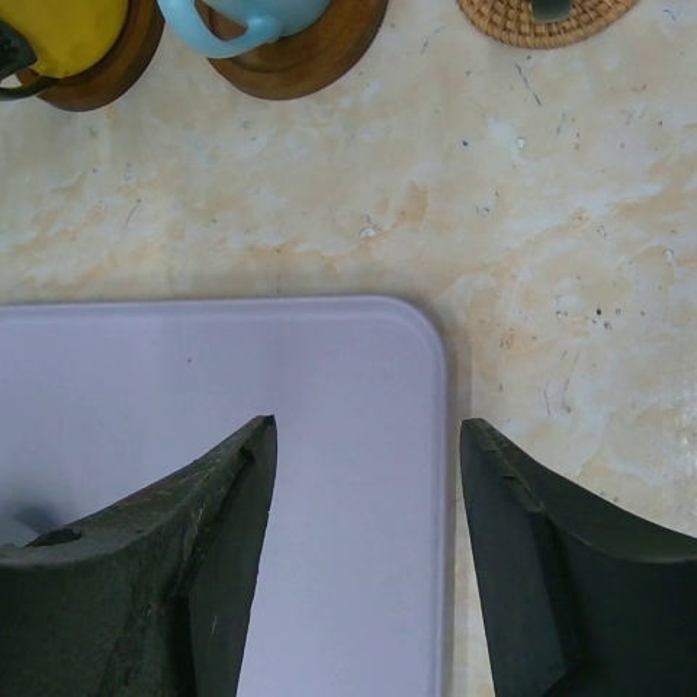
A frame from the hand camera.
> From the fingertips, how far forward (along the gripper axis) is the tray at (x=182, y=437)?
0.082m
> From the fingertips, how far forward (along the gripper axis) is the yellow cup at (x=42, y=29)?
0.227m
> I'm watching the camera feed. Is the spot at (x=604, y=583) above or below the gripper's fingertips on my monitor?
Below
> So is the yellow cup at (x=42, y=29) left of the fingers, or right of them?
Left
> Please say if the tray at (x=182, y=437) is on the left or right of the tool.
Left
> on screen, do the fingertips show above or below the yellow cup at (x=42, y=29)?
Below
